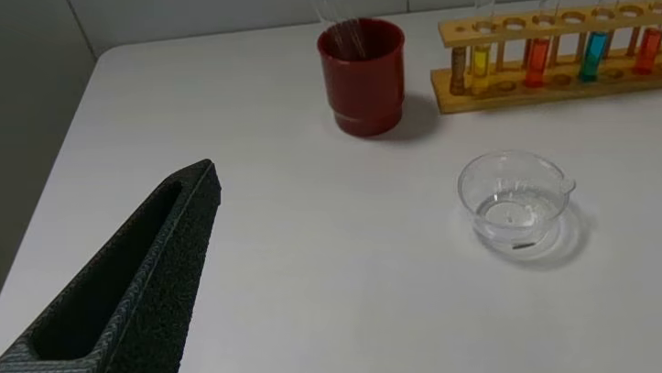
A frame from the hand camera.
- Where along the depth axis is the red tube seen at (536,61), counting from the camera? Answer in a sentence.
- As far as I can tell, the red tube seen at (536,61) is 0.569 m from the camera.
- Which sits closer to the camera, the container seen at (515,202) or the yellow tube seen at (480,61), in this frame? Answer in a sentence.
- Comparing how far the container seen at (515,202) and the yellow tube seen at (480,61) are from the camera, the nearer is the container.
- From the camera's point of view, which is nearer: the spot at (305,168) or the spot at (557,242)? Answer in a sentence.
- Of the spot at (305,168) and the spot at (557,242), the one in front from the camera's view is the spot at (557,242).
- Say the depth of the spot at (574,129). Answer in a sentence.
- In this image, the depth of the spot at (574,129) is roughly 0.548 m.
